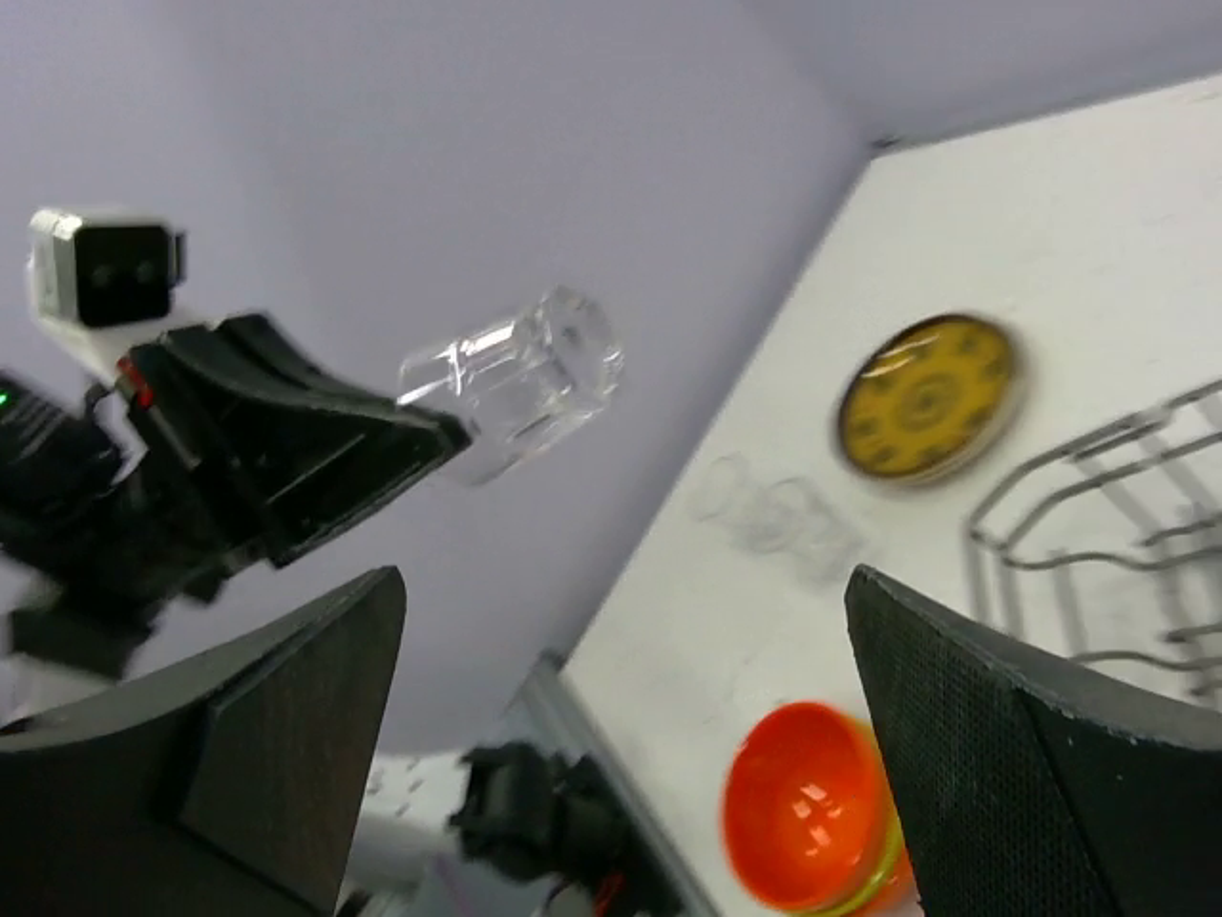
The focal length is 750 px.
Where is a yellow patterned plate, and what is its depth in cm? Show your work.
Pixel: (936, 392)
Edge pixels: (851, 465), (1008, 334)
Size in the image = √((1008 − 851)² + (465 − 334)²) = 204 px
Actual size ≈ 14.8 cm
Distance = focal length × actual size ÷ size in the image = 750 × 14.8 ÷ 204 = 54.4 cm
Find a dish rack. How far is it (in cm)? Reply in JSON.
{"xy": [1096, 539], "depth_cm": 43.7}
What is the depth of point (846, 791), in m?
0.427
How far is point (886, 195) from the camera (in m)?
0.805
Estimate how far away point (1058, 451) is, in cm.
48.6
